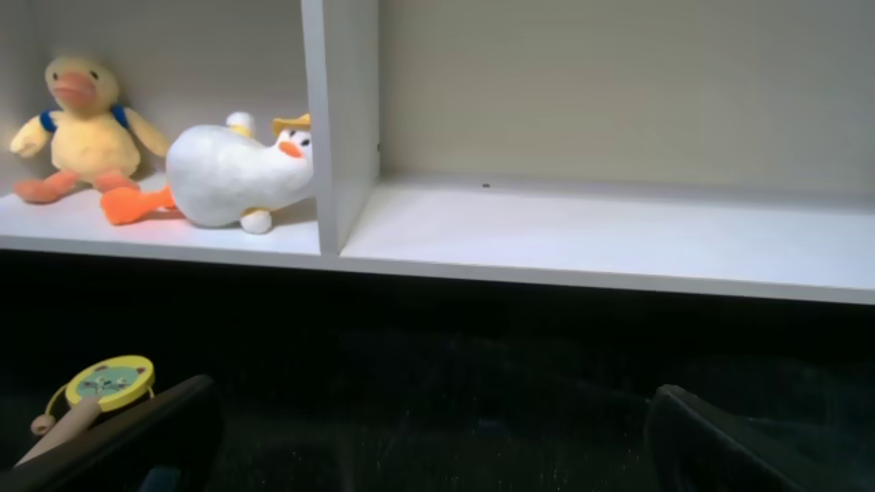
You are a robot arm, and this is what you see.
If you want to line up with the seated yellow plush duck @ (x=89, y=127), is it a left or a right move?
left
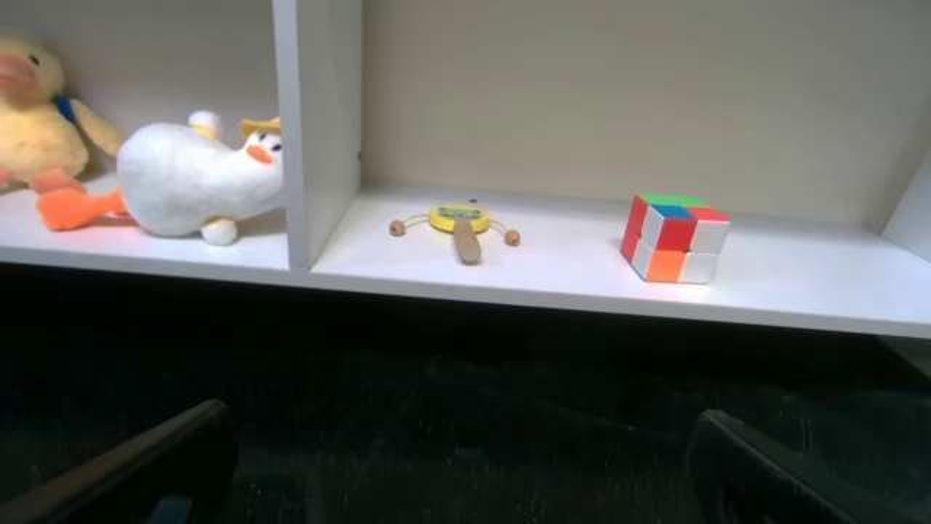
If you want to line up with the colour cube @ (x=677, y=230), is it a left or a right move?
right
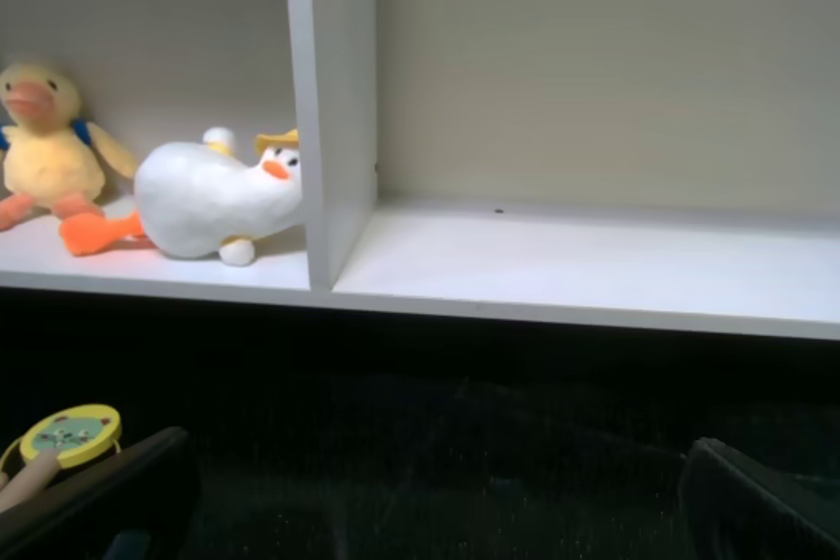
If you want to line up with the seated yellow plush duck @ (x=47, y=145), is it a left or a right move?
left
